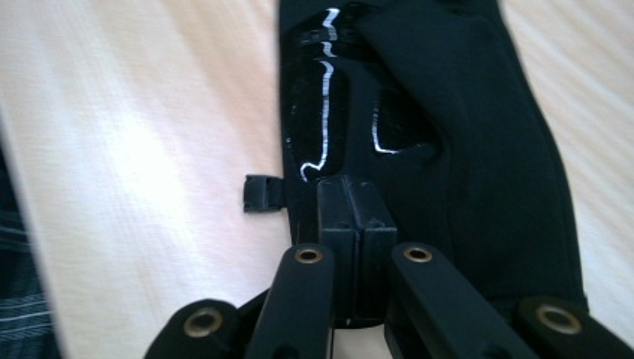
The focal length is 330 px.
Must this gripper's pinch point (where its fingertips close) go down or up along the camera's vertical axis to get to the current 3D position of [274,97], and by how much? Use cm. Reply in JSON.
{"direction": "up", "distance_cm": 4.1}

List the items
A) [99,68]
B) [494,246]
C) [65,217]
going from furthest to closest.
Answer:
1. [99,68]
2. [65,217]
3. [494,246]

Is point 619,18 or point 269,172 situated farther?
point 619,18

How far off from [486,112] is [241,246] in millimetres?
99

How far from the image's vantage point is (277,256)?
4.36 inches

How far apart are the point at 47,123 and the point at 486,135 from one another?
168 millimetres

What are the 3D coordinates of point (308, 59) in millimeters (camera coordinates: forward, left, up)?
(129, 3, 48)

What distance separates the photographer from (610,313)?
10.1 centimetres

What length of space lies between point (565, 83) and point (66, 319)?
208 mm

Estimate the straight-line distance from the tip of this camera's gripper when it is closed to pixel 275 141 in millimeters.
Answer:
33

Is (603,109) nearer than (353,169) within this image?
No

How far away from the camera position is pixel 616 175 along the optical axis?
0.399 ft

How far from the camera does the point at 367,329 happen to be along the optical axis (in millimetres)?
87

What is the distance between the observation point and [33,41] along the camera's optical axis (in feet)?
0.477

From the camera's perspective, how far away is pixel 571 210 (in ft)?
0.332

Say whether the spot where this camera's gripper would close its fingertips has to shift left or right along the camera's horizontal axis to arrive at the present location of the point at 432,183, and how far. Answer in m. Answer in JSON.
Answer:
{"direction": "right", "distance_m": 0.029}

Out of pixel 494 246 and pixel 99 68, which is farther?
pixel 99 68

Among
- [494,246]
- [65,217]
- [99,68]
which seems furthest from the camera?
[99,68]

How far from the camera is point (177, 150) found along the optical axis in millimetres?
125

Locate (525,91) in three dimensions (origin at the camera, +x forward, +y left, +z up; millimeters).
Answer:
(122, -80, 34)

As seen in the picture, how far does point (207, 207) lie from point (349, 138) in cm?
5.7

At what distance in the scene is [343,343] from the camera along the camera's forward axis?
86mm

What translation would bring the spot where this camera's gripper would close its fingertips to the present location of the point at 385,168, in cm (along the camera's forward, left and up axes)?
(-0.3, -1.4, 1.2)

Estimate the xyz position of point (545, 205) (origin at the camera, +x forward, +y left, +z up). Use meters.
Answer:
(0.098, -0.070, -0.008)

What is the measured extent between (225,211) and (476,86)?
0.345ft

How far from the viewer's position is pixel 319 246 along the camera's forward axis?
0.241 ft

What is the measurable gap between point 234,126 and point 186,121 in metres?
0.020
